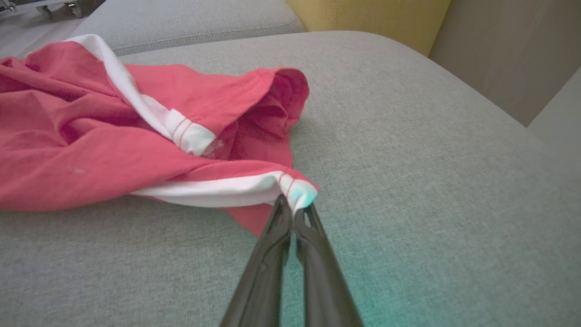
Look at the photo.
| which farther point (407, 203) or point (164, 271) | Point (407, 203). |
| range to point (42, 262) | 11 cm. |
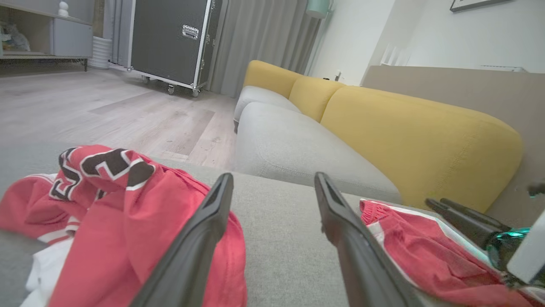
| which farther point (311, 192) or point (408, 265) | Point (311, 192). |
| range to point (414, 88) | 126 cm. |
